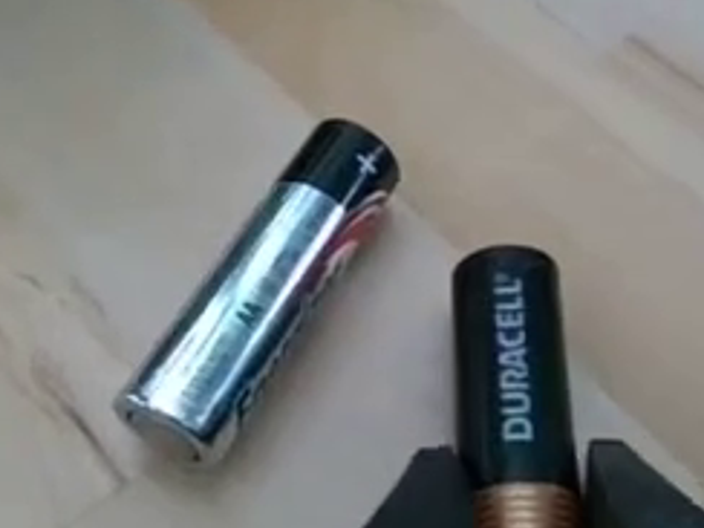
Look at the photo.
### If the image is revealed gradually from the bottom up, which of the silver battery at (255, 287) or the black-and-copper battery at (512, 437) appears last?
The silver battery.

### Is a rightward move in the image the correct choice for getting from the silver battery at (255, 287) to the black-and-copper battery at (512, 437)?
Yes.

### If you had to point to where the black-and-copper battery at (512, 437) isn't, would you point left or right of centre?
Left.

